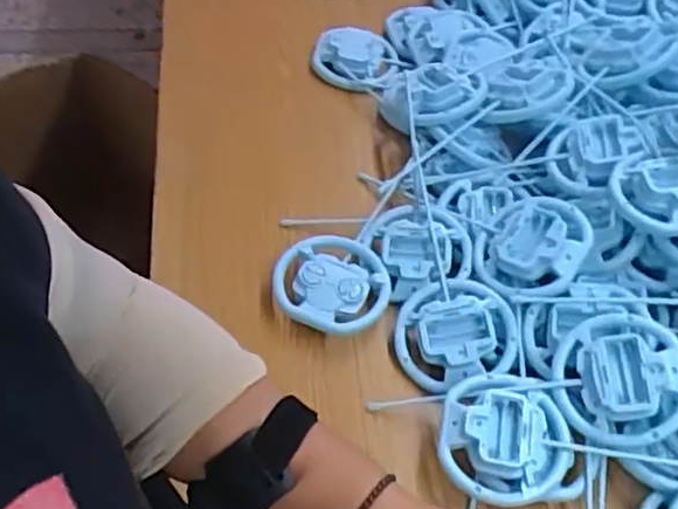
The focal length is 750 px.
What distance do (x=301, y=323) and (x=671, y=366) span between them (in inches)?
11.99

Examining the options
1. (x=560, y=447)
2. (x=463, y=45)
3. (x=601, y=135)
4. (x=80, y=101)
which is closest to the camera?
(x=560, y=447)

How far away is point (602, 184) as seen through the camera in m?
0.701

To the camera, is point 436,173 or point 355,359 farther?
point 436,173

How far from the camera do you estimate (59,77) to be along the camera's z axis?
1393 mm

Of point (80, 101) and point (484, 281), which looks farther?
point (80, 101)

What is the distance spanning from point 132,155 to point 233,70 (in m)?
0.533

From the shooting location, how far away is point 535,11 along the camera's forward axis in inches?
35.33

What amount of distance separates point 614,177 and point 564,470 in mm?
264

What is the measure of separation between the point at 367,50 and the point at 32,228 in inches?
25.11

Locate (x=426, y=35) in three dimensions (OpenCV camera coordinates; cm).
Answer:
(10.5, -26.3, 91.4)

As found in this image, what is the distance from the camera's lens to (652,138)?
28.45 inches

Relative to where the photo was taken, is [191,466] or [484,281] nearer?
[191,466]

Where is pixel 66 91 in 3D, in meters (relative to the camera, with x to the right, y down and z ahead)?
(-0.509, -0.303, 1.400)

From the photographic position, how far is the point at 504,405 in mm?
583

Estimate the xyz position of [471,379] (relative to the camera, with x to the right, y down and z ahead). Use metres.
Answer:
(0.108, 0.102, 0.608)

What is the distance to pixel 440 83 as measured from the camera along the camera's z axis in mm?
804

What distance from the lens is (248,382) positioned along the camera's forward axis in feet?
1.257

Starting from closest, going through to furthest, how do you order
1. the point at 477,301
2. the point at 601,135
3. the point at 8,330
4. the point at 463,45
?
1. the point at 8,330
2. the point at 477,301
3. the point at 601,135
4. the point at 463,45

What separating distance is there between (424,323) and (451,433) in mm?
114

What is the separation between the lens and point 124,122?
1.388m

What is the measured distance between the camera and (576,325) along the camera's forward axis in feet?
2.077

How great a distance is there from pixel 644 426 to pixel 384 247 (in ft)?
0.898
